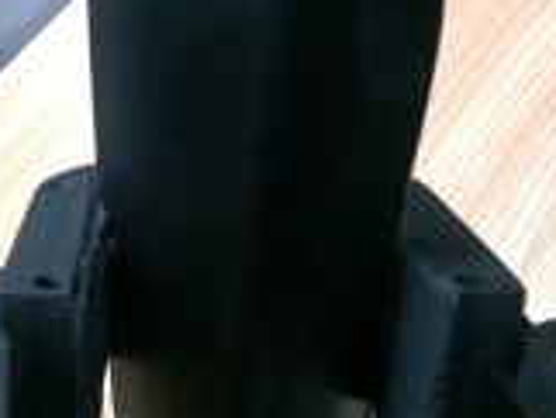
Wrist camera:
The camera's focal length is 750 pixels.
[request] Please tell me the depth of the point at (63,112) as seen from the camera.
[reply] 47.6 centimetres
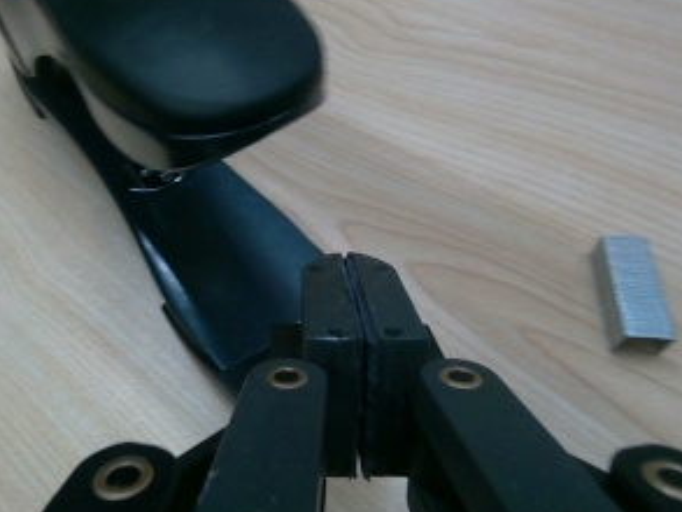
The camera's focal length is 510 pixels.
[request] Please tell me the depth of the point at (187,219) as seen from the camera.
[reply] 17.2 centimetres
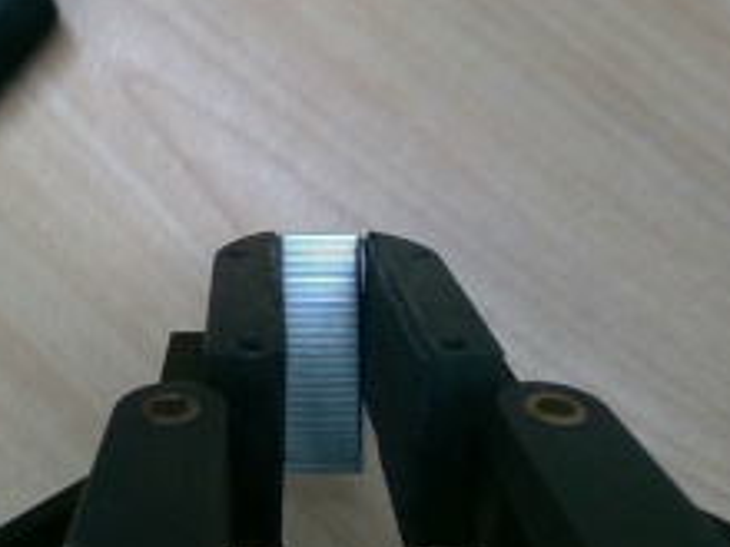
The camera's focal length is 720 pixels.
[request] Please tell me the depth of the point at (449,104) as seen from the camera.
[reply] 13.3 centimetres
